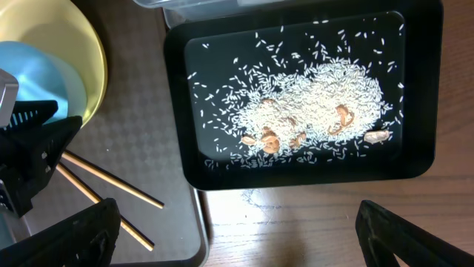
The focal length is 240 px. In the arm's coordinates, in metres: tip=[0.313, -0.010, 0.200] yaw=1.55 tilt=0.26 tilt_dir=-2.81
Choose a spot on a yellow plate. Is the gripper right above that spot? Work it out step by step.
Yellow plate: at (45, 23)
Where the gripper would land: (251, 130)
Gap right in the picture ≈ -0.256 m
Gap up in the picture ≈ 0.132 m
Picture right, in the arm's axes = (cos(yaw), sin(yaw)) = (cos(1.55), sin(1.55)) = (0.021, 1.000)
Picture up, in the arm's axes = (-sin(yaw), cos(yaw)) = (-1.000, 0.021)
Move = gap right × picture right + gap up × picture up = -0.256 × (0.021, 1.000) + 0.132 × (-1.000, 0.021) = (-0.137, -0.253) m
New position = tip + move = (0.313, -0.010) + (-0.137, -0.253) = (0.176, -0.263) m
Distance to move = √((-0.137)² + (-0.253)²) = 0.288 m
Lined up (within 0.02 m)? 0.288 ≥ 0.02, so no
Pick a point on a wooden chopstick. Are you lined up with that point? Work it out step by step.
Wooden chopstick: at (135, 191)
Where the gripper would land: (251, 130)
Gap right in the picture ≈ -0.160 m
Gap up in the picture ≈ -0.090 m
Picture right, in the arm's axes = (cos(yaw), sin(yaw)) = (cos(1.55), sin(1.55)) = (0.021, 1.000)
Picture up, in the arm's axes = (-sin(yaw), cos(yaw)) = (-1.000, 0.021)
Move = gap right × picture right + gap up × picture up = -0.160 × (0.021, 1.000) + (-0.090) × (-1.000, 0.021) = (0.087, -0.162) m
New position = tip + move = (0.313, -0.010) + (0.087, -0.162) = (0.400, -0.172) m
Distance to move = √(0.087² + (-0.162)²) = 0.184 m
Lined up (within 0.02 m)? 0.184 ≥ 0.02, so no
